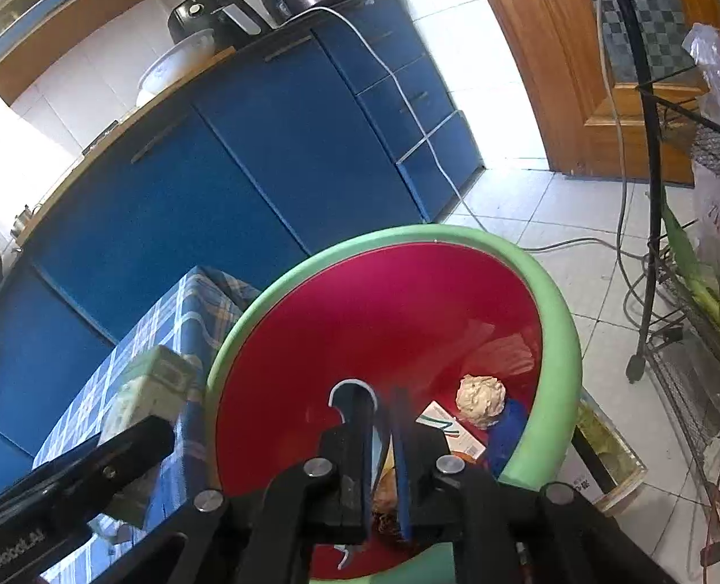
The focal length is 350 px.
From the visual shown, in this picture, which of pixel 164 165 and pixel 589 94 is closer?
pixel 164 165

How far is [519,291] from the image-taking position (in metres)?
0.18

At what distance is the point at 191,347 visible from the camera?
0.26 metres

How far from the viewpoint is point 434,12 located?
0.84 metres

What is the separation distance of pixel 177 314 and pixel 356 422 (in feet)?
0.94

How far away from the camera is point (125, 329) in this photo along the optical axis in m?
0.61

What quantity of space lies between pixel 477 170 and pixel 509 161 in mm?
134

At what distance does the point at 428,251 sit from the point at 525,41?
884 millimetres

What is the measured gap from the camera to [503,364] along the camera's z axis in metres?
0.31

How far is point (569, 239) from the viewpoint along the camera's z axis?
823 mm

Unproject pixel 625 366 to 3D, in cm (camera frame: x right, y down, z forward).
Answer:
(51.9, 14.0, 53.3)

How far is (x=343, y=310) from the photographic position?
29.9 cm

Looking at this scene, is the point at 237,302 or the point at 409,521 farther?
the point at 237,302

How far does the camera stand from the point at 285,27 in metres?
0.67

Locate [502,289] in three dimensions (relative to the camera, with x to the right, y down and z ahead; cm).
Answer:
(8.9, -0.2, 20.7)

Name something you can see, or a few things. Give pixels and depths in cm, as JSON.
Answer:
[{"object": "crumpled beige paper ball", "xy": [482, 398], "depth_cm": 32.7}, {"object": "green carton", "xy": [150, 386], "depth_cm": 13.2}, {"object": "plaid tabletop", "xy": [172, 317], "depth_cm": 32.5}, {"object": "basin", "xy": [558, 341], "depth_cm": 11.9}]

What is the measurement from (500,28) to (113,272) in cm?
117.7

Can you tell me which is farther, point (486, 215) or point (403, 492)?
point (486, 215)
